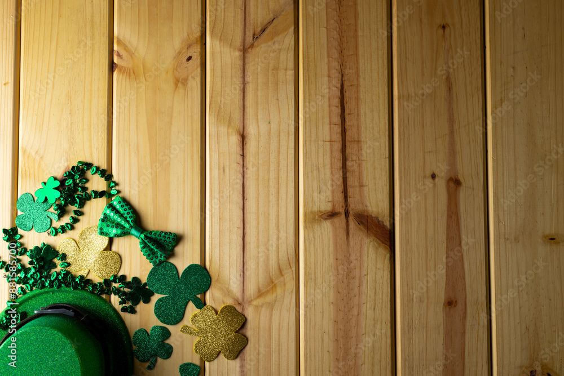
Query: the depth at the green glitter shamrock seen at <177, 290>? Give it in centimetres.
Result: Approximately 59.3 centimeters.
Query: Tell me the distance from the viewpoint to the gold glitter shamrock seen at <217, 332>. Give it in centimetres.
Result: Approximately 58.9 centimeters.
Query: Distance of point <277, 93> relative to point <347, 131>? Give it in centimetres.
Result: Approximately 12.0 centimeters.
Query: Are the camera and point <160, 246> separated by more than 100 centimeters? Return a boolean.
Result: False
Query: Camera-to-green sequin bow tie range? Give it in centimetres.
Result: Approximately 58.2 centimeters.
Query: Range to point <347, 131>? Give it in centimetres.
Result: Approximately 61.3 centimeters.
